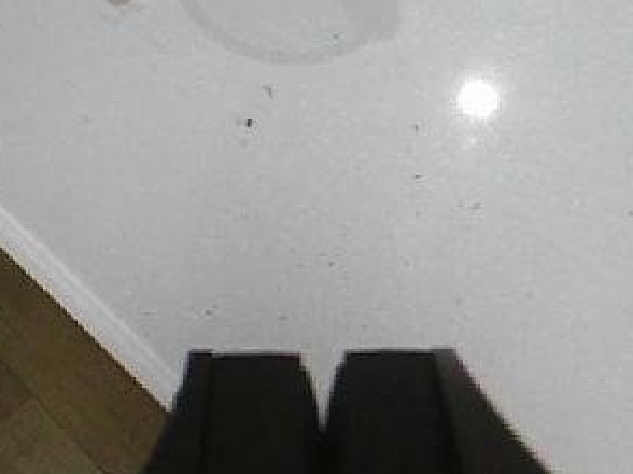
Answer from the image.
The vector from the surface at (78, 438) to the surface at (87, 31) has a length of 77 cm.
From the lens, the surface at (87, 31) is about 40 cm away.
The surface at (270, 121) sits 39 cm from the camera.
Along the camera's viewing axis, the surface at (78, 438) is 111 cm out.
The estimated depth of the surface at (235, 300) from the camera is 36 cm.
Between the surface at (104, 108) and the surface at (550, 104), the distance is 17 cm.
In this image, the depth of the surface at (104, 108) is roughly 39 cm.
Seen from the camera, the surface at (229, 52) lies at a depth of 40 cm.
